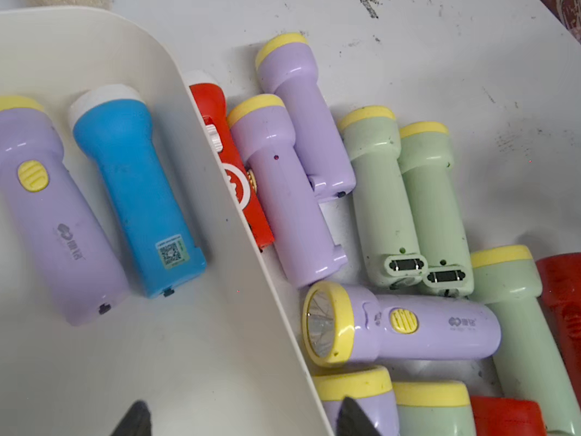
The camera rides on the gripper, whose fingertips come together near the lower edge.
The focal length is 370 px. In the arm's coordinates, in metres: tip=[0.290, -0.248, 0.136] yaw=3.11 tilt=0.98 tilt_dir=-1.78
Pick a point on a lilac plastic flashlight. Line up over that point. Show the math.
Lilac plastic flashlight: pixel (13, 143)
Going straight down, the gripper lands at: (186, 412)
Offset right in the image ~ -0.104 m
Offset up in the image ~ 0.118 m
Image right, in the arm's axes = (cos(yaw), sin(yaw)) = (cos(3.11), sin(3.11)) = (-1.000, 0.032)
Image up, in the arm's axes = (-sin(yaw), cos(yaw)) = (-0.032, -1.000)
Move = offset right * image right + offset up * image up = -0.104 * (-1.000, 0.032) + 0.118 * (-0.032, -1.000) = (0.100, -0.121) m
Target = tip + move = (0.290, -0.248) + (0.100, -0.121) = (0.390, -0.369) m
Distance to move = sqrt(0.100**2 + (-0.121)**2) = 0.157 m
Lined up before moving (within 0.02 m)? 0.157 >= 0.02, so no
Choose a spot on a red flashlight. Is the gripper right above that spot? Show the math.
Red flashlight: pixel (579, 286)
Going straight down, the gripper lands at: (186, 412)
Offset right in the image ~ 0.268 m
Offset up in the image ~ 0.070 m
Image right, in the arm's axes = (cos(yaw), sin(yaw)) = (cos(3.11), sin(3.11)) = (-1.000, 0.032)
Image up, in the arm's axes = (-sin(yaw), cos(yaw)) = (-0.032, -1.000)
Move = offset right * image right + offset up * image up = 0.268 * (-1.000, 0.032) + 0.070 * (-0.032, -1.000) = (-0.270, -0.061) m
Target = tip + move = (0.290, -0.248) + (-0.270, -0.061) = (0.020, -0.309) m
Distance to move = sqrt((-0.270)**2 + (-0.061)**2) = 0.277 m
Lined up (within 0.02 m)? 0.277 >= 0.02, so no
